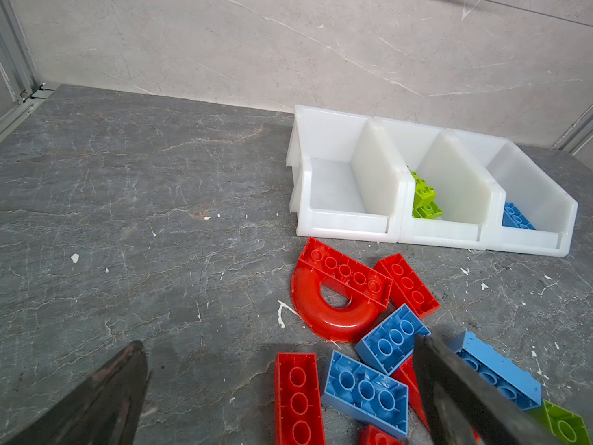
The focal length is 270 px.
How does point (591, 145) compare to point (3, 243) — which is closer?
point (3, 243)

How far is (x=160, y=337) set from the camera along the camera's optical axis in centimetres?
23.2

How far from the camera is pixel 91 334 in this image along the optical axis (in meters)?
0.222

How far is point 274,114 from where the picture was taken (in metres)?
0.509

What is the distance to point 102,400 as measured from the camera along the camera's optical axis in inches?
3.08

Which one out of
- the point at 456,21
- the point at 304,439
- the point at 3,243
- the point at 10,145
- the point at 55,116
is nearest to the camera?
the point at 304,439

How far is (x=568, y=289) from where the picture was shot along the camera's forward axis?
0.377m

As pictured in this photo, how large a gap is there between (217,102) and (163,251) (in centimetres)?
35.1

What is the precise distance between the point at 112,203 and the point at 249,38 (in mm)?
347

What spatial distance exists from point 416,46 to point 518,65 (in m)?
0.235

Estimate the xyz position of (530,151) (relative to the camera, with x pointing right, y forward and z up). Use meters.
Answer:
(0.539, 0.651, 0.155)

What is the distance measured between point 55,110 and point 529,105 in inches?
36.74

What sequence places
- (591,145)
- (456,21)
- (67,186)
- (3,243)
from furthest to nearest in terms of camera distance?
(591,145) > (456,21) > (67,186) > (3,243)

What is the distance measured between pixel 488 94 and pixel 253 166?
556 mm

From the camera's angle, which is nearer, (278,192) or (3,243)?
(3,243)

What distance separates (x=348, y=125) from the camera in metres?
0.402

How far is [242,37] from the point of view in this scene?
0.456 meters

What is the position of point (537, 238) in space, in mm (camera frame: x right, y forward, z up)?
(306, 366, -18)

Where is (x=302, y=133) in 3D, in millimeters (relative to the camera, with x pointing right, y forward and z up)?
(7, 336, 104)

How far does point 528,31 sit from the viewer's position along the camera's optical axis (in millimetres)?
522

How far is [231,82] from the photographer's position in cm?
50.4

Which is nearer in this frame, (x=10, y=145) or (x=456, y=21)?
(x=10, y=145)

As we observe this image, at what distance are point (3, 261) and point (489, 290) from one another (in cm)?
51.3
